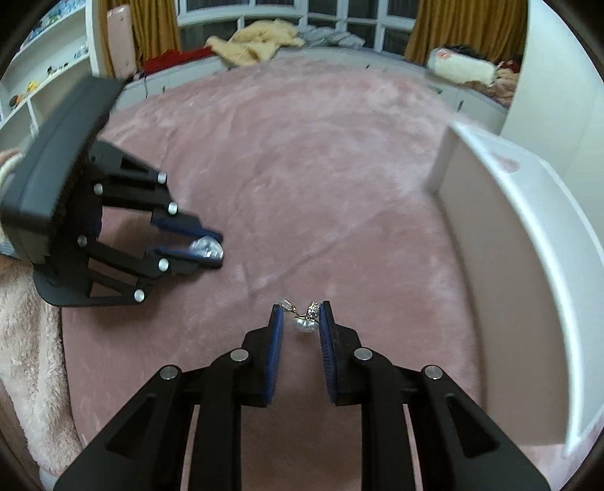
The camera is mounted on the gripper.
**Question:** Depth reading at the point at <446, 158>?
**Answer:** 20.5 cm

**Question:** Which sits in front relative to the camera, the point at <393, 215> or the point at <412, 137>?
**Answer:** The point at <393, 215>

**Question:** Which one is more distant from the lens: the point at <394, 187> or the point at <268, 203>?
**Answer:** The point at <394, 187>

